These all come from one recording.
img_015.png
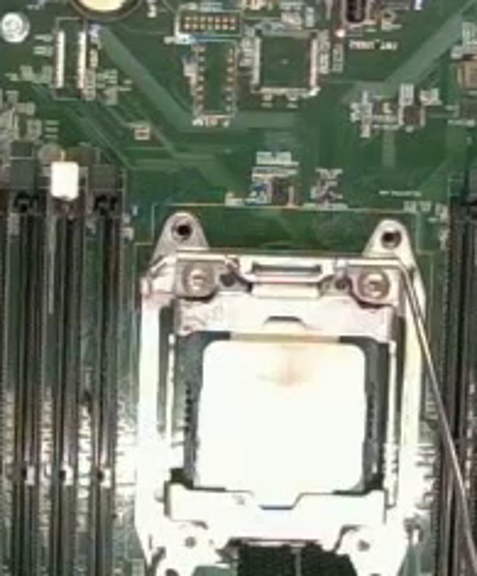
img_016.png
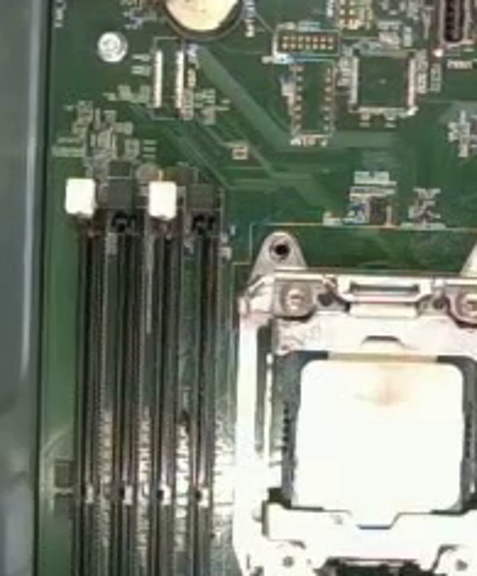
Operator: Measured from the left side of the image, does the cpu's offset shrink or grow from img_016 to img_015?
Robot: shrink
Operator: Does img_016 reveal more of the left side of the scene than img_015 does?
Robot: yes
